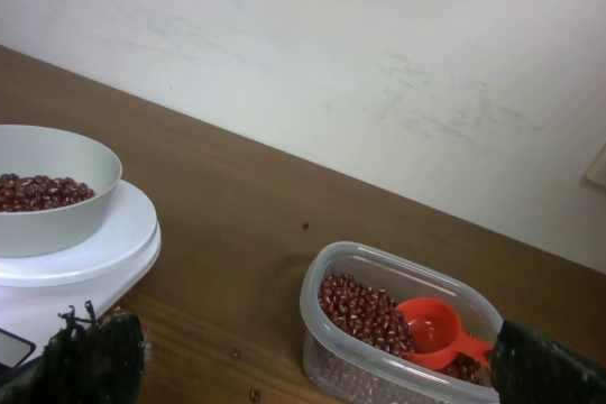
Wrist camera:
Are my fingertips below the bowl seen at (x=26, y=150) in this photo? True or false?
True.
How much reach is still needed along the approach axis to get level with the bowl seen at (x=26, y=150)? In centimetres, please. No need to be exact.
21 centimetres along the approach axis.
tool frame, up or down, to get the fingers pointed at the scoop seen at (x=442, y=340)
It's down.
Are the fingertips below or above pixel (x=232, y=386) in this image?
The fingertips appear above pixel (x=232, y=386) in the image.
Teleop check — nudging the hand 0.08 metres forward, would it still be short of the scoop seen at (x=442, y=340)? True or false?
True.
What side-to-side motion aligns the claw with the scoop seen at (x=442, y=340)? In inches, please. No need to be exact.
Should be 4 inches right.
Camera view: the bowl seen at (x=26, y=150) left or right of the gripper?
For the bowl seen at (x=26, y=150), it's left.
